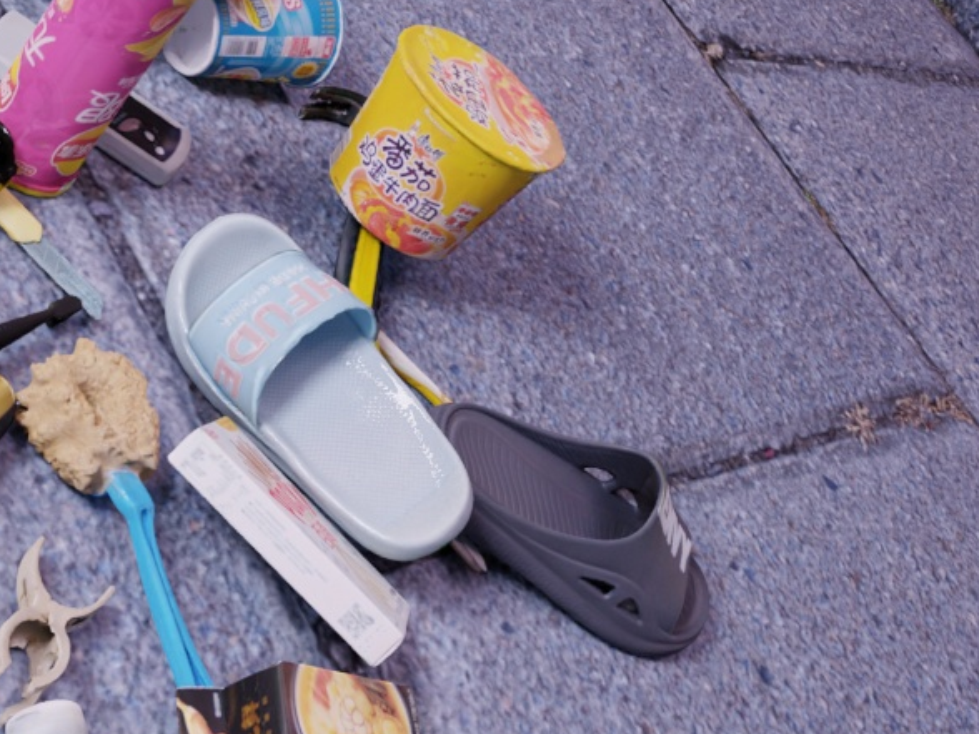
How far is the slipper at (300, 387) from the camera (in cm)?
88.8
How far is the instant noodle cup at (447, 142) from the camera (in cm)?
105.0
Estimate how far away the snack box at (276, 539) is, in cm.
84.2
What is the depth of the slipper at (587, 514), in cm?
98.3
